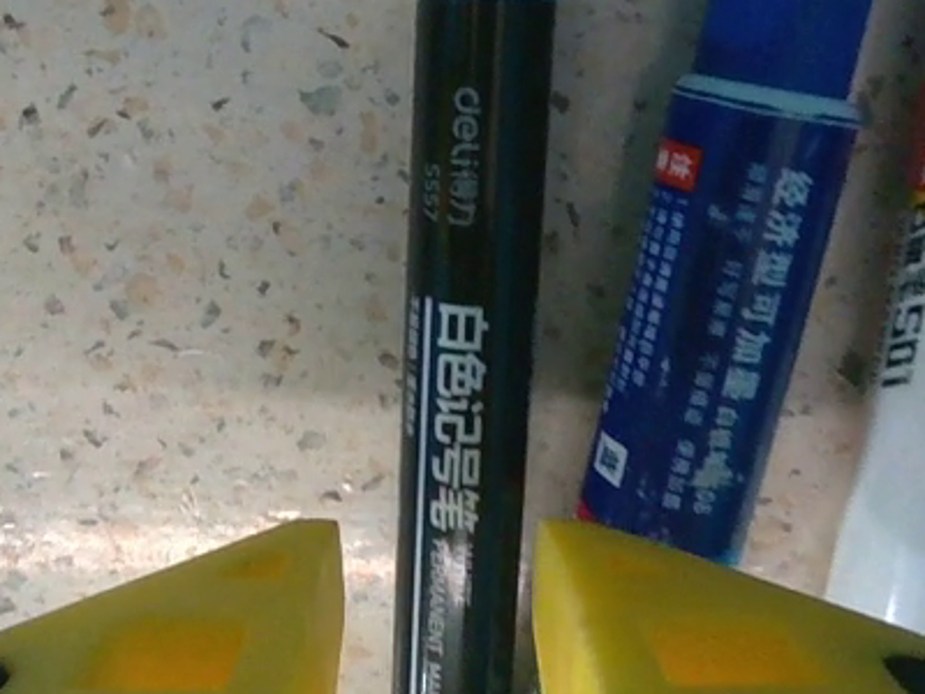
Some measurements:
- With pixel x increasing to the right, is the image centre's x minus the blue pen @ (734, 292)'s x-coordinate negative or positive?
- negative
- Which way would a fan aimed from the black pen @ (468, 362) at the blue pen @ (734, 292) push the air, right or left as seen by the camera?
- right
